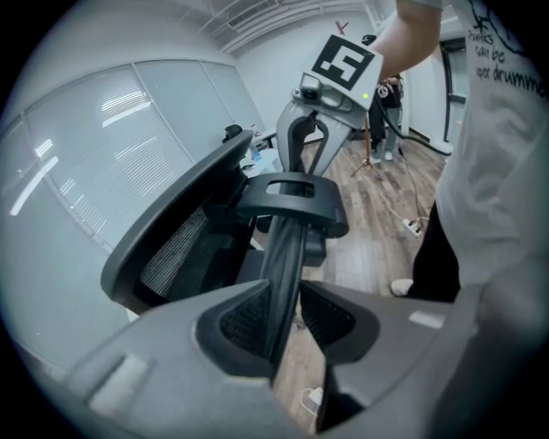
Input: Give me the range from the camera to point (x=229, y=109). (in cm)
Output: 182.0 centimeters
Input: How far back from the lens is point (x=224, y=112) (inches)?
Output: 67.6 inches
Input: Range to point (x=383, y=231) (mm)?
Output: 1056 millimeters
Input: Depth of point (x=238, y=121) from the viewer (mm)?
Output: 2050 millimeters
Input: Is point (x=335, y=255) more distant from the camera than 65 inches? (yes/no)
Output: no
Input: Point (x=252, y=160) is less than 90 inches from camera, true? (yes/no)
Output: yes
